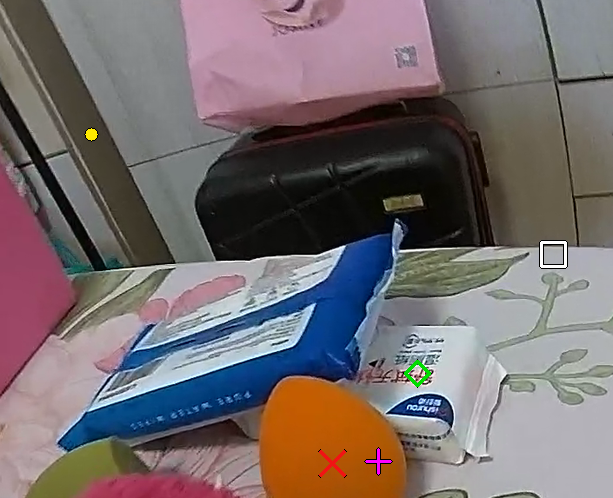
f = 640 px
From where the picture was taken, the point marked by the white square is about 26.9 cm away.
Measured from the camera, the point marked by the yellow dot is 124.7 cm away.
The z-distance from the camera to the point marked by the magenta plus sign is 15.8 cm.
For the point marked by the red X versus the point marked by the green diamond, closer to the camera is the point marked by the red X.
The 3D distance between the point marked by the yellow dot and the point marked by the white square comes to 113.6 cm.
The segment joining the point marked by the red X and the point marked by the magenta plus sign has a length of 1.2 cm.
